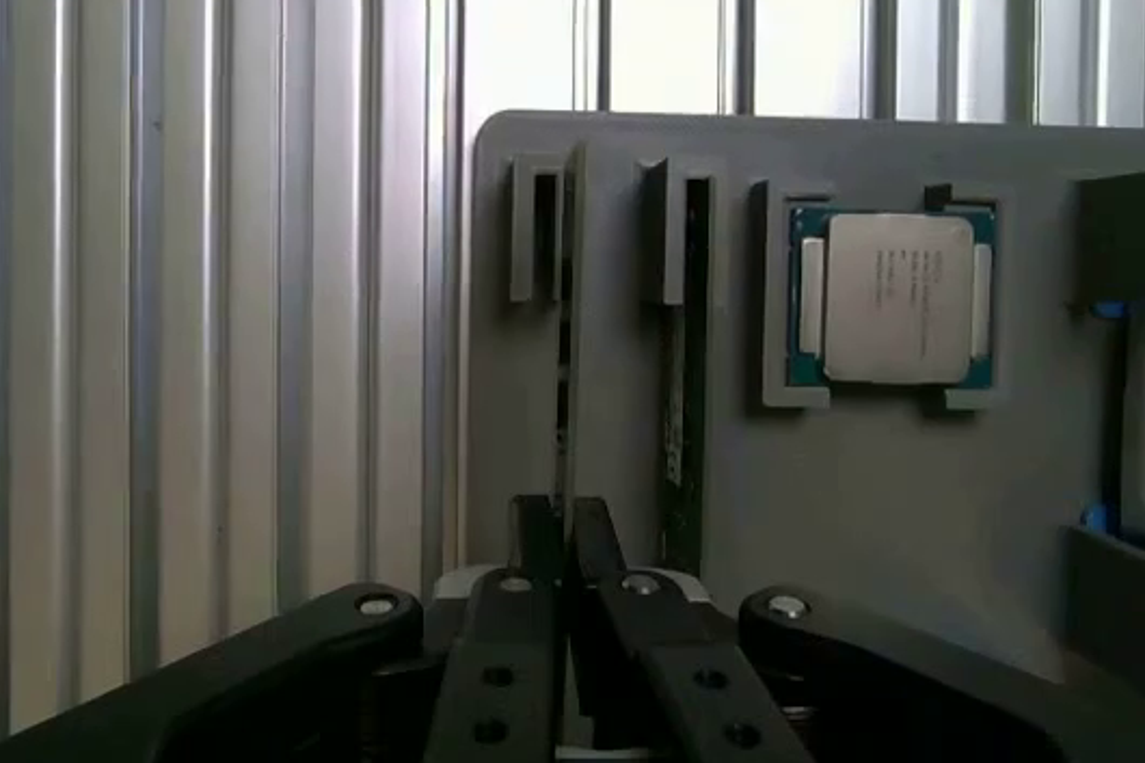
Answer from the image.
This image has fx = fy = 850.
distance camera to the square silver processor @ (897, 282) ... 8.3 inches.
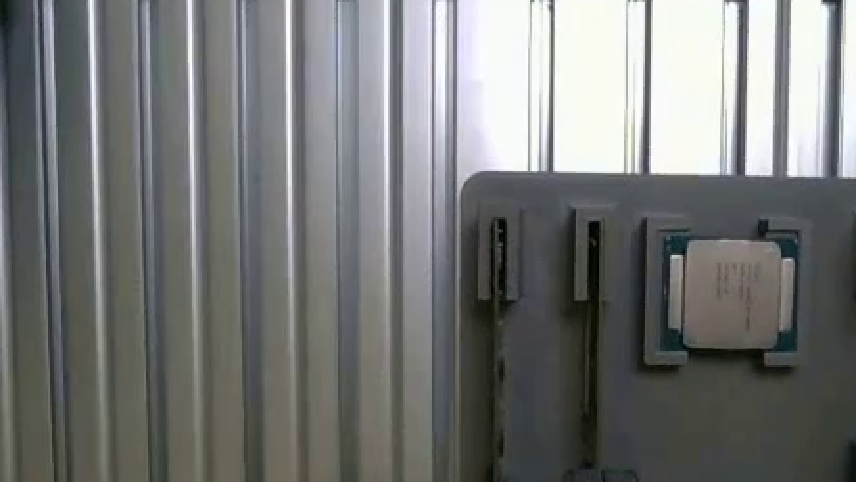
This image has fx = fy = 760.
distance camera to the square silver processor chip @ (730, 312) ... 11.5 inches.
